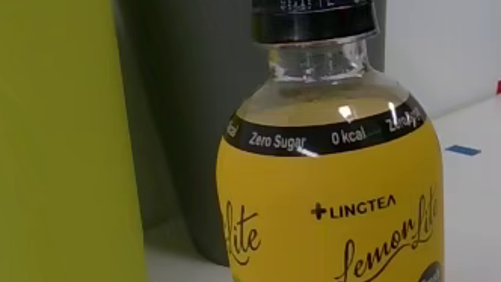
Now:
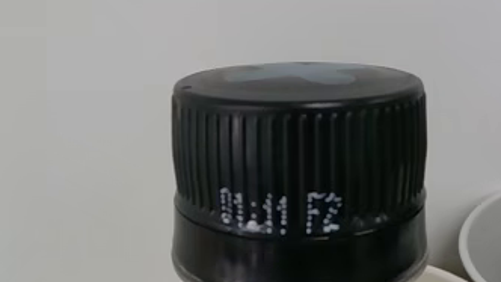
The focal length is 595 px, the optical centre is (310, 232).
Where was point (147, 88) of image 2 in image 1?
out of view
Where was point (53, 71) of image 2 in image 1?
out of view
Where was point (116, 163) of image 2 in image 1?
out of view
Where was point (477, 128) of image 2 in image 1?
out of view
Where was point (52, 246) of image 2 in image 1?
out of view
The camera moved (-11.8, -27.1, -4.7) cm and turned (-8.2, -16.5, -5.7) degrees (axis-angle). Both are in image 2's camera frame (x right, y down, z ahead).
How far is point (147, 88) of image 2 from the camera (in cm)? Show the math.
Same point in image 1: out of view, so can't triangulate
Depth by eye ~ 35.4 cm
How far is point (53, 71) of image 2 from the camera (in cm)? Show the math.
Same point in image 1: out of view, so can't triangulate
Depth by eye ~ 33.2 cm
